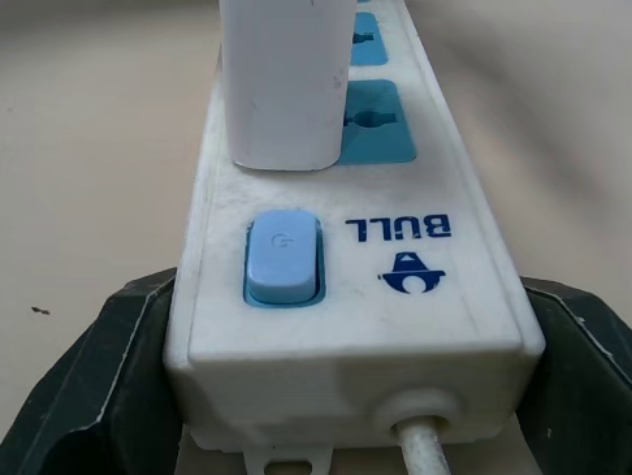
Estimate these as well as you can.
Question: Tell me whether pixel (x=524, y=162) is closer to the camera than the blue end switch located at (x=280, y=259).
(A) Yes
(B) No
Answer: (B)

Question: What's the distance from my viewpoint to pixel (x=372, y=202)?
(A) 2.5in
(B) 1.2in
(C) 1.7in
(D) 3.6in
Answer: (D)

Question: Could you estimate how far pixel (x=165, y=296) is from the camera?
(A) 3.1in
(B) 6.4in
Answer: (A)

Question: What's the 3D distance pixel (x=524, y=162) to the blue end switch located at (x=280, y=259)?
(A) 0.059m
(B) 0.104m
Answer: (B)

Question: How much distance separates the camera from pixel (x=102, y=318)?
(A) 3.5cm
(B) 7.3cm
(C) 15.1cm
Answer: (B)

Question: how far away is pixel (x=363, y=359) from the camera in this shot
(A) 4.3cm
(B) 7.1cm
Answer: (B)

